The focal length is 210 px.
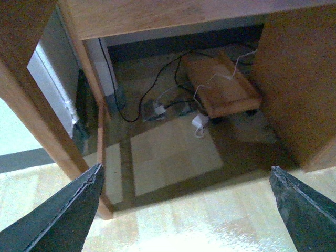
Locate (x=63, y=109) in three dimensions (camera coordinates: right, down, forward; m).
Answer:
(-0.399, -0.073, 0.800)

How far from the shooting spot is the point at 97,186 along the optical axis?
0.304ft

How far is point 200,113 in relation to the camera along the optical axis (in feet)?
3.34

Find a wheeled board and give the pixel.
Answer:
(221,87)

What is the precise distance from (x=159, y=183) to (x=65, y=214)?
746 mm

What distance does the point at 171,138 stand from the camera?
930 mm

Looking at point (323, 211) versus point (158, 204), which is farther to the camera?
point (158, 204)

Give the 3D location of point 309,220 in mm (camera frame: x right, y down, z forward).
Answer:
(52, 34, 77)

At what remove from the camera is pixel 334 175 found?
765 millimetres

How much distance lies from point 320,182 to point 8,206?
3.769 feet

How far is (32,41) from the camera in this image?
339 millimetres

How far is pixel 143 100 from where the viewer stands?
1109 millimetres

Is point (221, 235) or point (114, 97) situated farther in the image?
point (114, 97)

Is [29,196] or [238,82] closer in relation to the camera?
[29,196]

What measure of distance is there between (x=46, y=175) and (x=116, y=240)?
42.4 cm

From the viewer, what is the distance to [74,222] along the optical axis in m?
0.08

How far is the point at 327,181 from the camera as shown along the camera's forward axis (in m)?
0.75

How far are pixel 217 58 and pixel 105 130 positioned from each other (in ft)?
2.46
